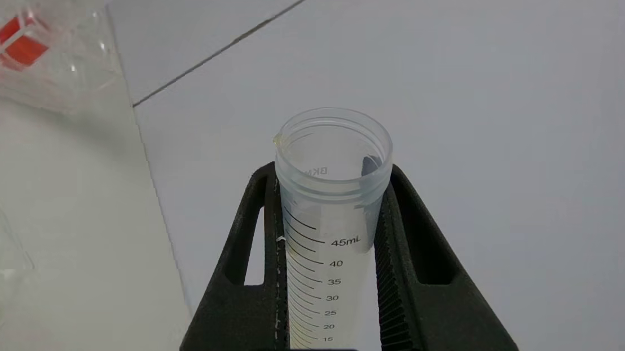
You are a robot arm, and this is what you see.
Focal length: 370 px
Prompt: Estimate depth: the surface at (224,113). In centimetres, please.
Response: I'd say 39.9 cm.

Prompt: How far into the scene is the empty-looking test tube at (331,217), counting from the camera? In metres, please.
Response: The empty-looking test tube at (331,217) sits about 0.146 m away.

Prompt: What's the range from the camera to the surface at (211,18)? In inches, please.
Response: Close to 16.5 in.

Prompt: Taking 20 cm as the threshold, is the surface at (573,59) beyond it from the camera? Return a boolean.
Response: True

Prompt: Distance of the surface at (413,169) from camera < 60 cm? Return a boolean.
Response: True

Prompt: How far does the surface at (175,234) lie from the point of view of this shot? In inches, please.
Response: Close to 15.8 in.

